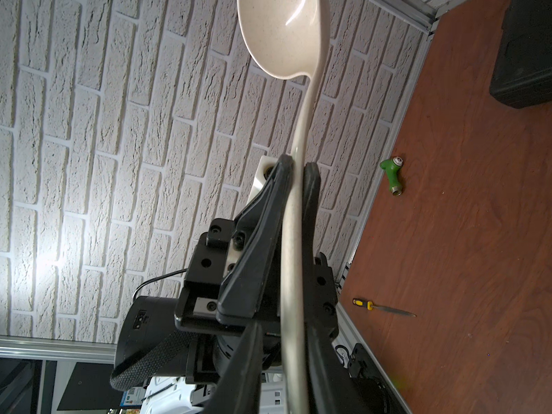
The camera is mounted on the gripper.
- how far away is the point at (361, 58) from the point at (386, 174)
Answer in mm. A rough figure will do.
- around 284 millimeters
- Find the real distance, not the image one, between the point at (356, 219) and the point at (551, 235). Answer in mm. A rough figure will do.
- around 440 millimeters
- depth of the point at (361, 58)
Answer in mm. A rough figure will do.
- around 575 millimeters
